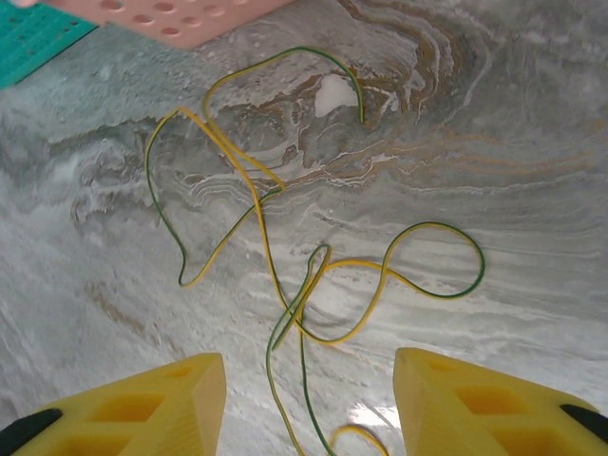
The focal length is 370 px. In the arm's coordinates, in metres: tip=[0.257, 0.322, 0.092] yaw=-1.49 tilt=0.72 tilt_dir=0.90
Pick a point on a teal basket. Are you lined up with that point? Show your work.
Teal basket: pixel (36, 32)
Spot straight below the gripper: (400, 316)
Gap right in the picture ≈ -0.219 m
Gap up in the picture ≈ 0.168 m
Picture right, in the arm's axes = (cos(yaw), sin(yaw)) = (cos(-1.49), sin(-1.49)) = (0.081, -0.997)
Picture up, in the arm's axes = (-sin(yaw), cos(yaw)) = (0.997, 0.081)
Move = gap right × picture right + gap up × picture up = -0.219 × (0.081, -0.997) + 0.168 × (0.997, 0.081) = (0.150, 0.232) m
Target = tip + move = (0.257, 0.322) + (0.150, 0.232) = (0.407, 0.554) m
Distance to move = √(0.150² + 0.232²) = 0.276 m
Lined up (within 0.02 m)? 0.276 ≥ 0.02, so no
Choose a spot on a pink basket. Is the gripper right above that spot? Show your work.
Pink basket: pixel (182, 24)
Spot straight below the gripper: (400, 316)
Gap right in the picture ≈ -0.092 m
Gap up in the picture ≈ 0.137 m
Picture right, in the arm's axes = (cos(yaw), sin(yaw)) = (cos(-1.49), sin(-1.49)) = (0.081, -0.997)
Picture up, in the arm's axes = (-sin(yaw), cos(yaw)) = (0.997, 0.081)
Move = gap right × picture right + gap up × picture up = -0.092 × (0.081, -0.997) + 0.137 × (0.997, 0.081) = (0.129, 0.103) m
Target = tip + move = (0.257, 0.322) + (0.129, 0.103) = (0.386, 0.425) m
Distance to move = √(0.129² + 0.103²) = 0.165 m
Lined up (within 0.02 m)? 0.165 ≥ 0.02, so no
